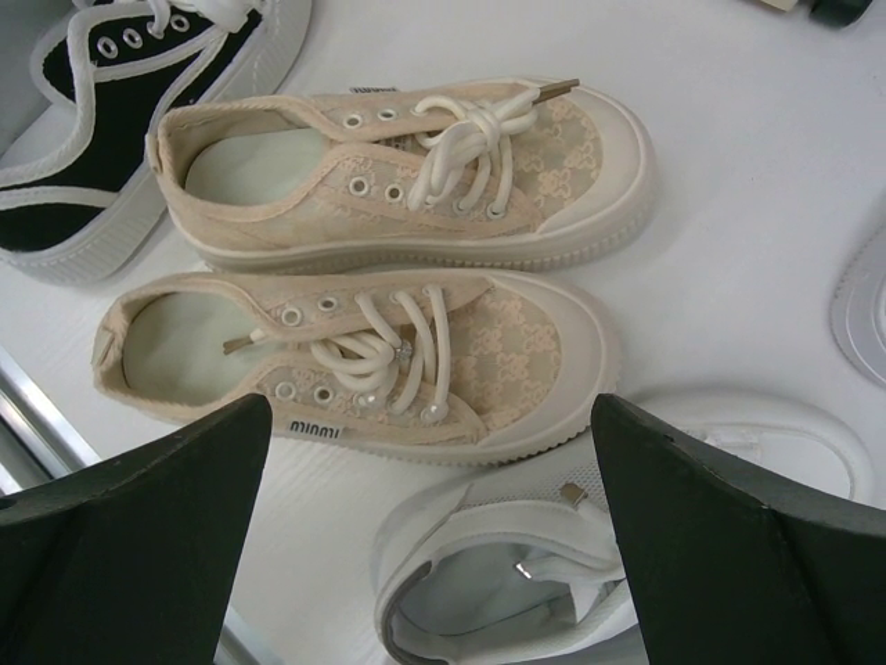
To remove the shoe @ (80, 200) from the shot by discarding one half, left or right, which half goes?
left
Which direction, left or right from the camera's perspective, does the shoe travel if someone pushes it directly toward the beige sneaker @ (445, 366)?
right
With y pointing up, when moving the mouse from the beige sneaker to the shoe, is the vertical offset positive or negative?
positive
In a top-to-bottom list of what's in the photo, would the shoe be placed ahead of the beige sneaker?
yes
